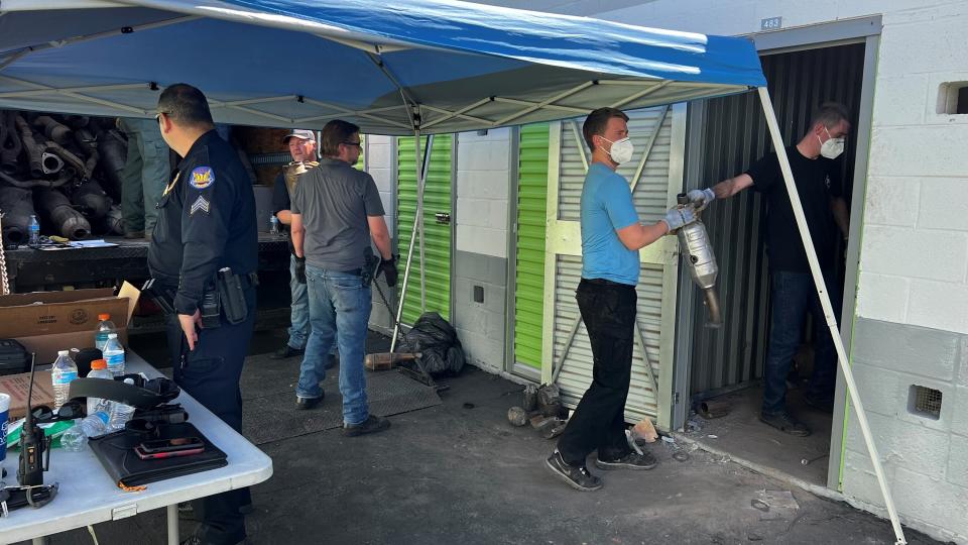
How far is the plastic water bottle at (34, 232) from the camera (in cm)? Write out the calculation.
Opposite edges: (34, 214), (34, 246)
Physical size ≈ 29.5 cm
Size in pixels = 246 - 214 = 32 px
Focal length ≈ 690 px
Depth = focal length × physical size / size in pixels = 690 × 29.5 / 32 = 636.1 cm
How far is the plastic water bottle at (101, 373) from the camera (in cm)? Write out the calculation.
Opposite edges: (100, 358), (99, 411)
Physical size ≈ 18.8 cm
Size in pixels = √((100 - 99)² + (411 - 358)²) = 53 px
Depth = focal length × physical size / size in pixels = 690 × 18.8 / 53 = 244.8 cm
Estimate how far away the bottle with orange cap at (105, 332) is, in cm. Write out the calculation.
Opposite edges: (106, 313), (101, 350)
Physical size ≈ 16.4 cm
Size in pixels = √((106 - 101)² + (350 - 313)²) = 37 px
Depth = focal length × physical size / size in pixels = 690 × 16.4 / 37 = 305.8 cm
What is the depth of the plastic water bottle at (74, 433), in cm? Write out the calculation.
Opposite edges: (76, 419), (76, 451)
Physical size ≈ 9.9 cm
Size in pixels = 451 - 419 = 32 px
Depth = focal length × physical size / size in pixels = 690 × 9.9 / 32 = 213.5 cm
